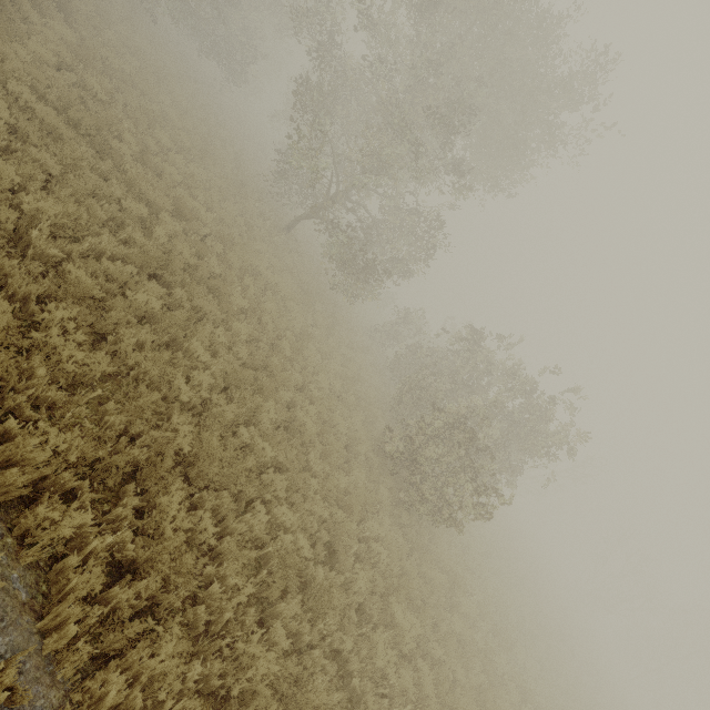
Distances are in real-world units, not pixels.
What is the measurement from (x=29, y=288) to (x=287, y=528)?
5.37 m

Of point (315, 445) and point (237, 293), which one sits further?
point (237, 293)

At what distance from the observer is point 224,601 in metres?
4.52

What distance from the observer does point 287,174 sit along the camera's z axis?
22.1 m

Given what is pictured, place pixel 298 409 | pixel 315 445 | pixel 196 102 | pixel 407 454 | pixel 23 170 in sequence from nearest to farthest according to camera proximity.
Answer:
pixel 23 170 < pixel 315 445 < pixel 298 409 < pixel 407 454 < pixel 196 102

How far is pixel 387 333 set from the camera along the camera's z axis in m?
25.1

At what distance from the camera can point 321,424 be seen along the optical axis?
33.3 feet

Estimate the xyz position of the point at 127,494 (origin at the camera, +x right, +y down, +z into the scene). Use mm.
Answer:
(-2845, 1737, 4430)

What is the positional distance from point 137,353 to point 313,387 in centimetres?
568

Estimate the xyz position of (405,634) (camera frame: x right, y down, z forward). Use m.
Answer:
(1.00, 5.55, 7.07)

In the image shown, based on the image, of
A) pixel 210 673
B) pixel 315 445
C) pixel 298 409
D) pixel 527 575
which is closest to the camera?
pixel 210 673

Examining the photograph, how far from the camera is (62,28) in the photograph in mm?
9922

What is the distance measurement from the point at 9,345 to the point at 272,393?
4.80 metres

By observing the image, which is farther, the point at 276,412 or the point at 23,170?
the point at 276,412

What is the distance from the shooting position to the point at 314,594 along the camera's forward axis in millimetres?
6117

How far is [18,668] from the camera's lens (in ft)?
8.61

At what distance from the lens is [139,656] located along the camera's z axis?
133 inches

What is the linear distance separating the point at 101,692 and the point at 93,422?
2920mm

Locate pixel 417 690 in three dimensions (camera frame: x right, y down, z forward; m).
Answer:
(1.21, 6.50, 6.87)

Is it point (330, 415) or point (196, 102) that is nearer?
point (330, 415)

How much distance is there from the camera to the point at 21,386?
13.1ft

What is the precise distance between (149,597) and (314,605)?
2.91 metres
